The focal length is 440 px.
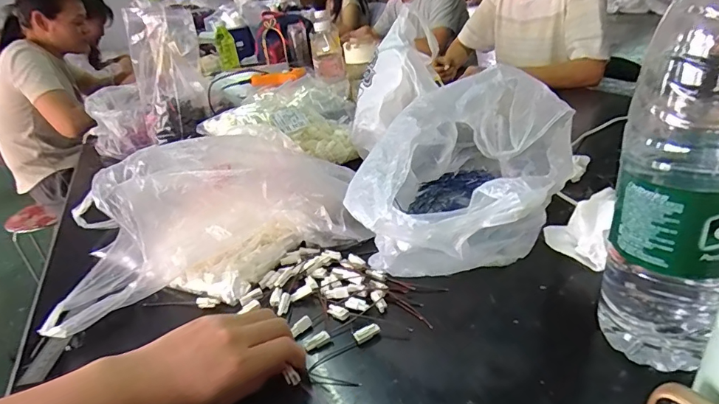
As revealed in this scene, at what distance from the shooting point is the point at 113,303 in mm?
491

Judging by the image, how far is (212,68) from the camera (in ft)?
7.586

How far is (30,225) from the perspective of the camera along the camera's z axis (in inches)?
74.73

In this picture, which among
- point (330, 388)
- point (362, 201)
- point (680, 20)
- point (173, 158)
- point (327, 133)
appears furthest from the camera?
point (327, 133)

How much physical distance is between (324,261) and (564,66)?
912mm

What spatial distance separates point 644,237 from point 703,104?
100 mm

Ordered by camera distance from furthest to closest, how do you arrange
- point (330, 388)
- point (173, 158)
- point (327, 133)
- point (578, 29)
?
point (578, 29) > point (327, 133) > point (173, 158) > point (330, 388)

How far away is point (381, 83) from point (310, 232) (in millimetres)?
328

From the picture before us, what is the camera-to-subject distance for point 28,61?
1603mm

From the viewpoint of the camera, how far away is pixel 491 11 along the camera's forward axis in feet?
5.113

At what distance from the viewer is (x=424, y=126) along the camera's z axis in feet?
1.634

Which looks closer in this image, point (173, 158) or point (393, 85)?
point (173, 158)

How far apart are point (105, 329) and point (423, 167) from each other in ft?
1.574

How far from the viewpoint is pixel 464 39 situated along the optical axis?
166.4 centimetres

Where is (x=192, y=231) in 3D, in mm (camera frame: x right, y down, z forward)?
(-204, 36, 541)

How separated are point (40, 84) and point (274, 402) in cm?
170.7

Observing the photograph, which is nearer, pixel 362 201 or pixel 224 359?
pixel 224 359

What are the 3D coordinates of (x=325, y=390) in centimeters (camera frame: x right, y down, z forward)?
(-3.1, 17.0, 40.0)

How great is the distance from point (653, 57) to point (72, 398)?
0.496m

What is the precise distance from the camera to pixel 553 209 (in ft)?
2.002

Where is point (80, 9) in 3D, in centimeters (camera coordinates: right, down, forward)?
(-112.6, -77.7, 179.4)

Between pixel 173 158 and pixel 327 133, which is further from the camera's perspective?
pixel 327 133

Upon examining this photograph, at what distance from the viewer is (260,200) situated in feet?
1.779
